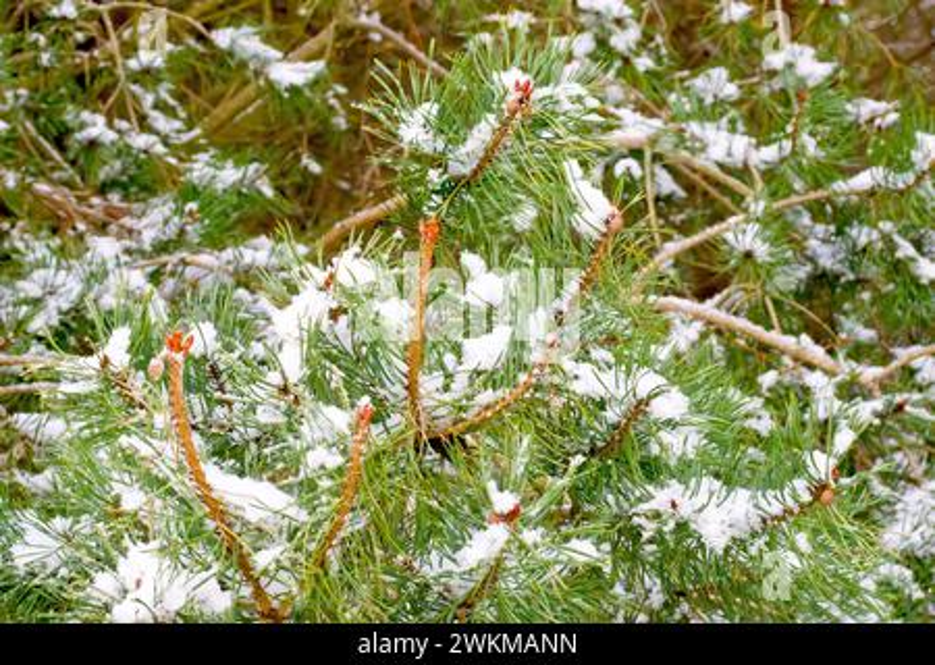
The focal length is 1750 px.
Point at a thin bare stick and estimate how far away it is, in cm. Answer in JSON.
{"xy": [202, 481], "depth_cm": 80.3}
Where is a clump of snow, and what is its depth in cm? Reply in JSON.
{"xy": [715, 510], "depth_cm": 95.3}
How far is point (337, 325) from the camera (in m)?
0.88
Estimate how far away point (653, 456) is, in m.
0.96
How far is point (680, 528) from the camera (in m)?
0.95
